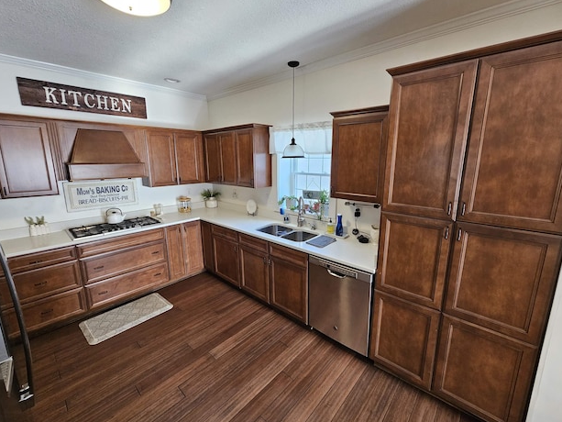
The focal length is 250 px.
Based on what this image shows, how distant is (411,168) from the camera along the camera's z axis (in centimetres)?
173

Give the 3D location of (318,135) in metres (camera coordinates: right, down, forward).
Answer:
(0.42, -0.85, 2.82)

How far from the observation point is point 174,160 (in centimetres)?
362

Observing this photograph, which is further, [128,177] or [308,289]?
[128,177]

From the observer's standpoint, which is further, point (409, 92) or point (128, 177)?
point (128, 177)

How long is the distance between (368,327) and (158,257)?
2.67 meters

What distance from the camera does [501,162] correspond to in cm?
143

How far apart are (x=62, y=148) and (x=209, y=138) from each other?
1.74m

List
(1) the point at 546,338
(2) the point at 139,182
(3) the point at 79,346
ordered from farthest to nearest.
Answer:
(2) the point at 139,182, (3) the point at 79,346, (1) the point at 546,338

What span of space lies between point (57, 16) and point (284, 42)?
5.59 feet

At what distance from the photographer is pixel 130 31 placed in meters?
2.00

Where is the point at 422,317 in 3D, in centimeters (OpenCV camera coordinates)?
(103, 78, 184)

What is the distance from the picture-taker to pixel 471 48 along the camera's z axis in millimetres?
1925

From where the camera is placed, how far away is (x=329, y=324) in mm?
2384

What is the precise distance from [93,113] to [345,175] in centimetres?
315

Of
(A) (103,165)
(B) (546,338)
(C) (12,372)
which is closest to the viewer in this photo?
(C) (12,372)

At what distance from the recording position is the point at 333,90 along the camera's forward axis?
106 inches

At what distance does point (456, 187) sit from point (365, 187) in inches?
30.9

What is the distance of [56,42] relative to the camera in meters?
2.19

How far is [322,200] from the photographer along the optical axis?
2.97m

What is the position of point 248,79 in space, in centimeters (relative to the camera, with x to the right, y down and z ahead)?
(-42, -173, 329)

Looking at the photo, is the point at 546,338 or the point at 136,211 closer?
the point at 546,338

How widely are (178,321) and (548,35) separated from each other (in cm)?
356
